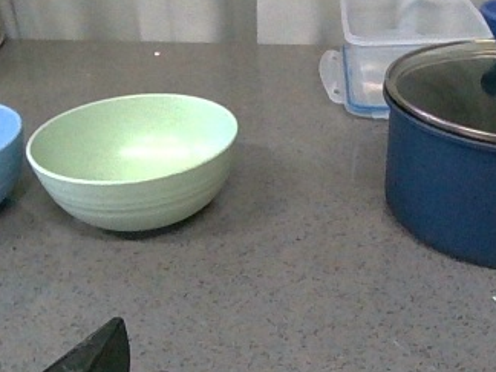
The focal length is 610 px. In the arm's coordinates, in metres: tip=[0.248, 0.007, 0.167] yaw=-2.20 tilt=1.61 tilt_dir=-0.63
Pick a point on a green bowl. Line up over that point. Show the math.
Green bowl: pixel (130, 164)
Spot straight below the gripper: below the image
Offset right in the image ≈ -0.152 m
Offset up in the image ≈ 0.333 m
Image right, in the arm's axes = (cos(yaw), sin(yaw)) = (cos(-2.20), sin(-2.20)) = (-0.589, -0.808)
Image up, in the arm's axes = (-sin(yaw), cos(yaw)) = (0.808, -0.589)
Move = offset right × image right + offset up × image up = -0.152 × (-0.589, -0.808) + 0.333 × (0.808, -0.589) = (0.359, -0.073) m
New position = tip + move = (0.248, 0.007) + (0.359, -0.073) = (0.607, -0.066) m
Distance to move = √(0.359² + (-0.073)²) = 0.366 m
Lined up to begin with (within 0.02 m)? 0.366 ≥ 0.02, so no
